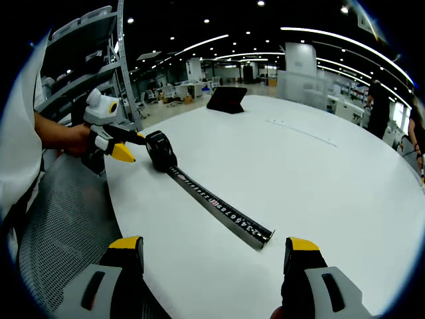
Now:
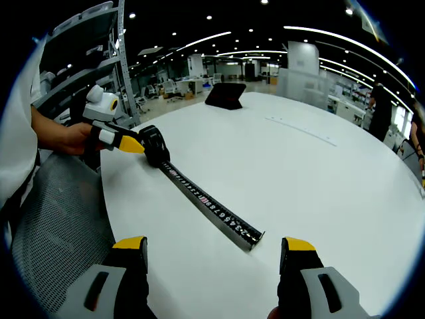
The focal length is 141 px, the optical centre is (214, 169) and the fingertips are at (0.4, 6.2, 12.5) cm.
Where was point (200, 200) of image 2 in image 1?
[210, 203]
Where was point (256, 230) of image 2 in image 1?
[266, 230]
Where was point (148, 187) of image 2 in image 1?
[155, 190]
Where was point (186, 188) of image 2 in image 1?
[196, 192]
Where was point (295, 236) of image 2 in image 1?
[299, 236]
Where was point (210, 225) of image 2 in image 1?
[220, 226]
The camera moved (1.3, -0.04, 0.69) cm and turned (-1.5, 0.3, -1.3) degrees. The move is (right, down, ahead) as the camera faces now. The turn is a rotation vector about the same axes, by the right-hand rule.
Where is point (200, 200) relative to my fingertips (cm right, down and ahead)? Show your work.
Match in image 1: (210, 203)
Lens distortion: small
Without the rotation = (210, 203) rotated by (1.5, -0.3, 1.3) degrees = (209, 199)
Disparity in x = 209 - 200 = 9 px, too small to triangulate
Depth by eye ≈ 20.9 cm
Right of the camera ≈ -2.2 cm
Down from the camera ≈ 4.7 cm
Offset = (right, down, depth) - fingertips = (-2.2, 4.7, 20.9) - (0.4, 6.2, 12.5) = (-2.6, -1.5, 8.4) cm
If I closed now, would that point be between the fingertips? no
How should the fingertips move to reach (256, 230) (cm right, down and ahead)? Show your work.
Match in image 1: (266, 230)
Lens distortion: too large to triangulate
Depth by eye ≈ 16.1 cm
Right of the camera ≈ 5.3 cm
Down from the camera ≈ 7.9 cm
Offset = (right, down, depth) - fingertips = (5.3, 7.9, 16.1) - (0.4, 6.2, 12.5) = (4.9, 1.7, 3.6) cm
If I closed now, would that point be between the fingertips? no
